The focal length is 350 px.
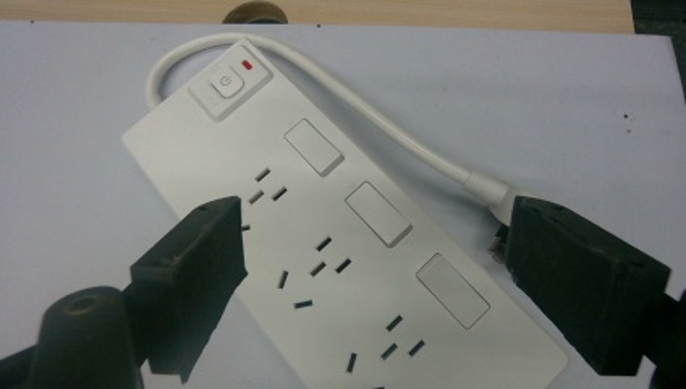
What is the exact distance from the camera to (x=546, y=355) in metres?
0.133

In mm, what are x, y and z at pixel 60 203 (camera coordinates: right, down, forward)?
(-161, 5, 199)

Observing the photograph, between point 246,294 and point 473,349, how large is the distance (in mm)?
95

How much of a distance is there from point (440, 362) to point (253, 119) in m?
0.136

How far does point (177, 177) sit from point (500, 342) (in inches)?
6.28

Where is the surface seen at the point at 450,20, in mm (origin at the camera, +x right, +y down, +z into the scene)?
(72, -116, 234)

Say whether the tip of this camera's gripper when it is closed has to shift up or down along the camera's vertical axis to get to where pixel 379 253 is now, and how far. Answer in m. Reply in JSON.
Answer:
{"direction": "down", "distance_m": 0.019}

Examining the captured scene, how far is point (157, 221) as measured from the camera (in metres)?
0.190

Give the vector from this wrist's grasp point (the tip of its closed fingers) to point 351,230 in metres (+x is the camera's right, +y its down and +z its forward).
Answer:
(-0.005, 0.010, 0.041)

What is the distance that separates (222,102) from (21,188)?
0.452ft

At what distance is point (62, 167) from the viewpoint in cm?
20.5

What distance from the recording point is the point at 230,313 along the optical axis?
0.570 ft

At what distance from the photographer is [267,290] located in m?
0.151

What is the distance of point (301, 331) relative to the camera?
0.145 metres

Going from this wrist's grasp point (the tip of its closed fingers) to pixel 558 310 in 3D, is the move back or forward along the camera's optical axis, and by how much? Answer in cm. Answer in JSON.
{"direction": "back", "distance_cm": 3.2}

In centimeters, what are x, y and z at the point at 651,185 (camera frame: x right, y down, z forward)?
(15.2, -0.4, 17.1)

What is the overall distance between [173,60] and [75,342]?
0.198m

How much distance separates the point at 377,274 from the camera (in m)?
0.148

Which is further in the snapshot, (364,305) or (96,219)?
(96,219)

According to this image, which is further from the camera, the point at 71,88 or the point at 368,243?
the point at 71,88

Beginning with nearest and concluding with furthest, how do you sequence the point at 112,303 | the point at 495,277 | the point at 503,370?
the point at 112,303 → the point at 503,370 → the point at 495,277

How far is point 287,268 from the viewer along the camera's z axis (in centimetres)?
15.2

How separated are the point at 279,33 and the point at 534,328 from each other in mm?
203

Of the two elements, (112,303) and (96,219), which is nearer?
(112,303)

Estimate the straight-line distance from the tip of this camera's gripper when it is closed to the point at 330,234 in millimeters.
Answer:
45

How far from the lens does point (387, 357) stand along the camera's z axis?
0.139 metres

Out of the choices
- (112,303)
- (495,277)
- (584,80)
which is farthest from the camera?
(584,80)
